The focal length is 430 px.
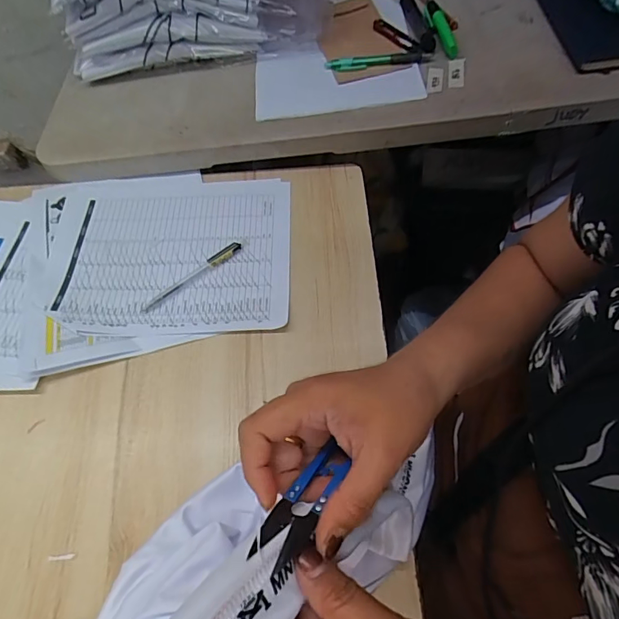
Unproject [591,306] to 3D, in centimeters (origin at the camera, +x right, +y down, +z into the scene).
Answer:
(16.8, -0.2, 25.8)

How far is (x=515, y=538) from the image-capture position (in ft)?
1.13

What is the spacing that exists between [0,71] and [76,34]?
69.0cm

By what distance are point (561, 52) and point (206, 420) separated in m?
0.61

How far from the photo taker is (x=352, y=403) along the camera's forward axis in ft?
0.75

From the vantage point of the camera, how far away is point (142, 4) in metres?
0.57

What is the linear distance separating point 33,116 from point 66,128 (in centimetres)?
78.7

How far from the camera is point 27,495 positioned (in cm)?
39.4

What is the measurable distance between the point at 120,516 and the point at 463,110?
1.850 ft

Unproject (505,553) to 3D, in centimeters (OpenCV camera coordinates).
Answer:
(15.8, 19.7, 34.9)

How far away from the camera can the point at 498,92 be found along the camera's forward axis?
0.52m

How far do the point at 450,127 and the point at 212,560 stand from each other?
51.8cm

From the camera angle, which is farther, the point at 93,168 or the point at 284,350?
the point at 93,168

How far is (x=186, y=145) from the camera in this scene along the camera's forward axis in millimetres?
549

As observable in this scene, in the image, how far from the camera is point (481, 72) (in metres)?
0.55

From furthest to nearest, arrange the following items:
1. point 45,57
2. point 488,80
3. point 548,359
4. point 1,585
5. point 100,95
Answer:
point 45,57
point 100,95
point 488,80
point 1,585
point 548,359

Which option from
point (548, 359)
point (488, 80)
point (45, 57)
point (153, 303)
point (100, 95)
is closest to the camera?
point (548, 359)

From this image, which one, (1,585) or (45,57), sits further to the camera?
(45,57)

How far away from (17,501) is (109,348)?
6.17 inches

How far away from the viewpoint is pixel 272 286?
0.49 metres

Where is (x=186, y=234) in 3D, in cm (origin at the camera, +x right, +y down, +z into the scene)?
(-15.0, -9.1, 53.0)

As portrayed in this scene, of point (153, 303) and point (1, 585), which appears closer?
point (1, 585)

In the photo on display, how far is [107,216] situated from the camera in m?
0.55
